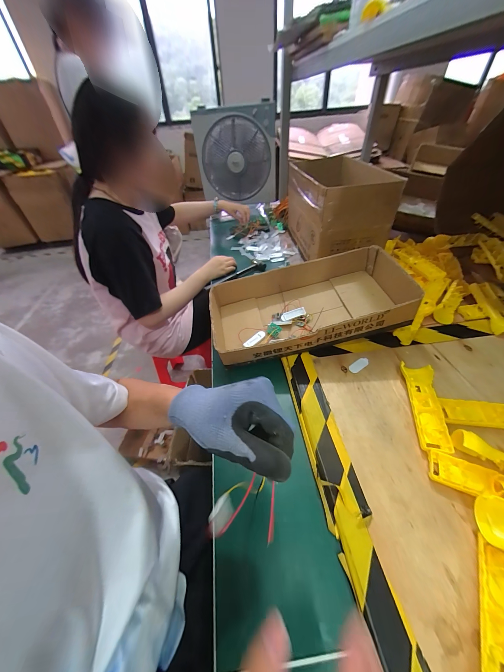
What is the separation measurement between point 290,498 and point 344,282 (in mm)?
498

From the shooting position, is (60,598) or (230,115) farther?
(230,115)

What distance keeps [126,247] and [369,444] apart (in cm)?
68.6

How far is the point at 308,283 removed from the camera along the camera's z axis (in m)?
0.64

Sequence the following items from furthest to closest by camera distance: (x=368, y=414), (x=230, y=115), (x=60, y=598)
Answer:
(x=230, y=115), (x=368, y=414), (x=60, y=598)

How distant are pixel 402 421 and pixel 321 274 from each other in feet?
1.26

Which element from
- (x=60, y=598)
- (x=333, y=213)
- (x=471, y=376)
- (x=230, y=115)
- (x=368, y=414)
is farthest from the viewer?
(x=230, y=115)

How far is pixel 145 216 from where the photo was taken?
733 millimetres

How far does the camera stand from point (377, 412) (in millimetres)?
416

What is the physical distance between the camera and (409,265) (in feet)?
2.42

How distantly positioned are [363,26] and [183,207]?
0.75m

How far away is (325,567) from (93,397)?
357mm

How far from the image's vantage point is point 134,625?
294 mm

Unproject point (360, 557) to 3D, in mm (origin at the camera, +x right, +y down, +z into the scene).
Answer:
(130, 265, 284)

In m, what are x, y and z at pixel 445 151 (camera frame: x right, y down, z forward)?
(0.858, -0.820, 1.050)

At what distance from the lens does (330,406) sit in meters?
0.43

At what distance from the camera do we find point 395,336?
1.721 ft

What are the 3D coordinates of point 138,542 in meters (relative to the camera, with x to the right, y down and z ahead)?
(-0.142, 0.259, 0.297)

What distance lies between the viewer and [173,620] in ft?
1.07

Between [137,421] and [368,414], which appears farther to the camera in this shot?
[368,414]

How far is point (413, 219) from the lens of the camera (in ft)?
2.79

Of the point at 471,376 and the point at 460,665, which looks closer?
the point at 460,665

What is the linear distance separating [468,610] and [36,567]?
16.55 inches
